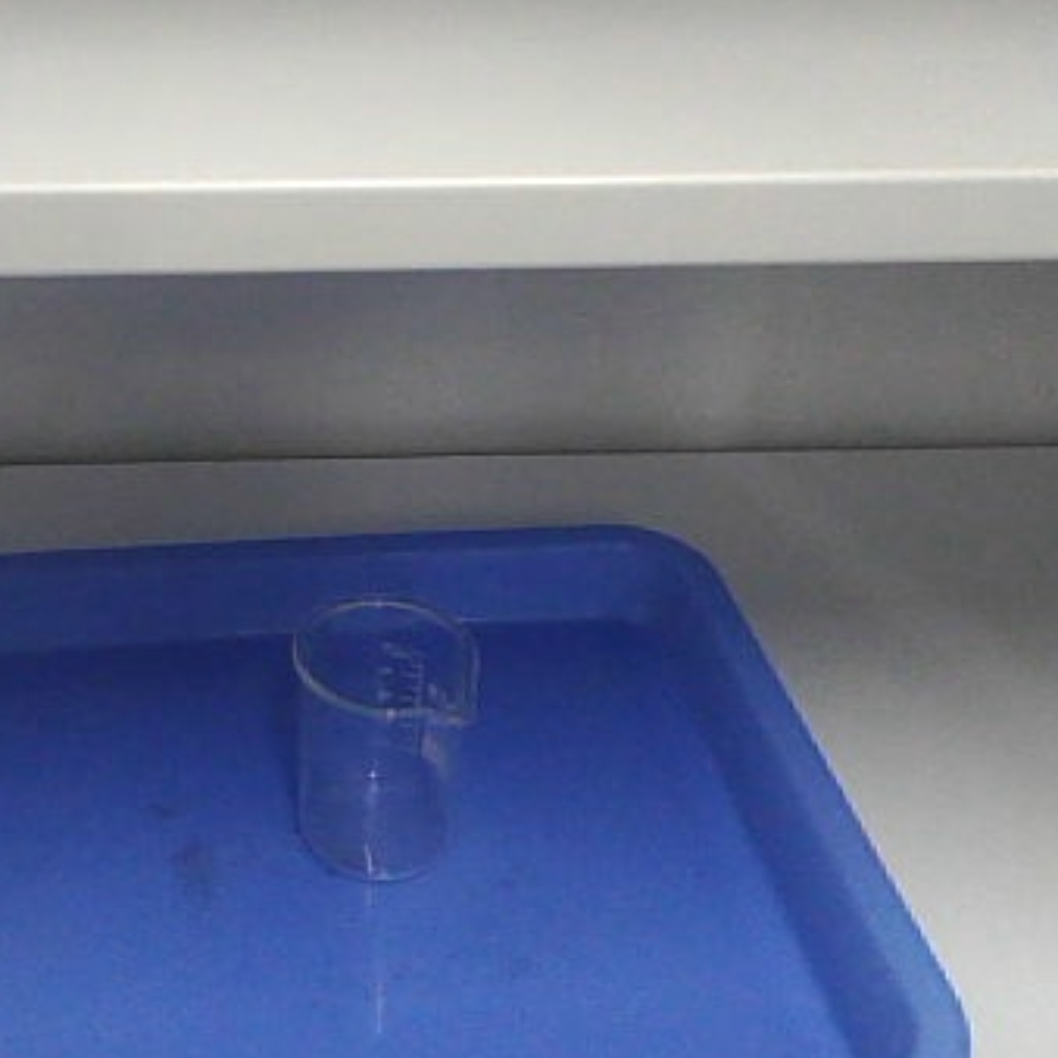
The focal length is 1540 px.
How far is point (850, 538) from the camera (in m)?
0.68
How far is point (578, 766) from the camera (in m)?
0.54
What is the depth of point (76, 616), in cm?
59.6
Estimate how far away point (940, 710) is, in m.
0.58
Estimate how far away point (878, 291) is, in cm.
72.3
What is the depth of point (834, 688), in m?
0.58
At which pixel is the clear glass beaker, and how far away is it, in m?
(376, 775), 0.526 m
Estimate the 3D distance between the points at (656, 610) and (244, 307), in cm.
23.2
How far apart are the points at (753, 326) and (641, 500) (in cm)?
10.2
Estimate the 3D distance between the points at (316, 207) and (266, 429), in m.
0.45
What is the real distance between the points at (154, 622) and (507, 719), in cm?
14.1
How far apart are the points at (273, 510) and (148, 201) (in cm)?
41.3
